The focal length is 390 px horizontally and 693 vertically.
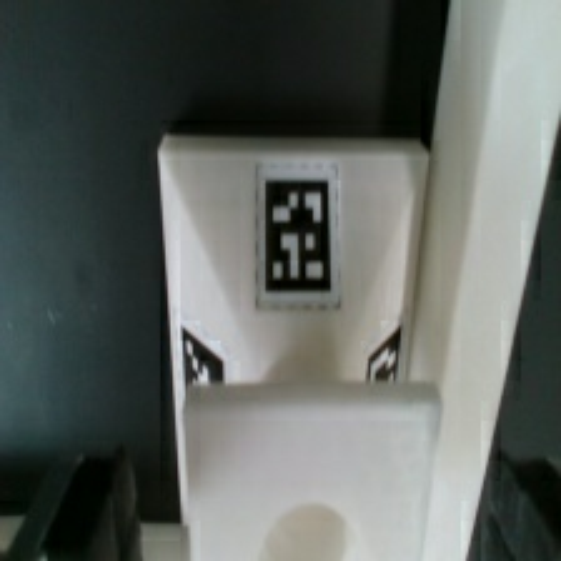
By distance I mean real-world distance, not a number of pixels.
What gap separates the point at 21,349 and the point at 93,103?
63mm

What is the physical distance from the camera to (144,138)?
0.13 m

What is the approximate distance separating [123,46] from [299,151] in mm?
58

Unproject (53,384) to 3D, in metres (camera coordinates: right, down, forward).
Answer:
(-0.088, 0.023, 0.152)

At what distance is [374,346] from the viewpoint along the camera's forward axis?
130 mm

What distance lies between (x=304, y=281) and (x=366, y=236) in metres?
0.02

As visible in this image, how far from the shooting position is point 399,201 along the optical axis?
0.12 m

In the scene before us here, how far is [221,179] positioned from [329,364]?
0.05 m

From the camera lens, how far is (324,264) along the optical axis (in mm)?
123

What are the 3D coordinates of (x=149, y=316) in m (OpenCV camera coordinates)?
(-0.050, 0.009, 0.148)

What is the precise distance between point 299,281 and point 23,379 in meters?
0.11

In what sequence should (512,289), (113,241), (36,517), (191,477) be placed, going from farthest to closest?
(113,241)
(512,289)
(191,477)
(36,517)

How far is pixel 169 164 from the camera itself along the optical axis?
12.0 cm

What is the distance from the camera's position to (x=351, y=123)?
0.440 feet

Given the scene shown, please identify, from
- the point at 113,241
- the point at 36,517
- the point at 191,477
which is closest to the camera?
the point at 36,517

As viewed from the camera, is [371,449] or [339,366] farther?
[339,366]

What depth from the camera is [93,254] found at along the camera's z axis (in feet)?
0.46

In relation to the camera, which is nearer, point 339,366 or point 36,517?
point 36,517

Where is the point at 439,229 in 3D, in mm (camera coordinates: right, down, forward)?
(49, -8, 126)

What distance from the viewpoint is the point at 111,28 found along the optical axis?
12.3cm

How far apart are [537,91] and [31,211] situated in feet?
0.51

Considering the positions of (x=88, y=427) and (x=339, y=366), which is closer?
(x=339, y=366)

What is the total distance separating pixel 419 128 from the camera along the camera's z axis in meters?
0.14
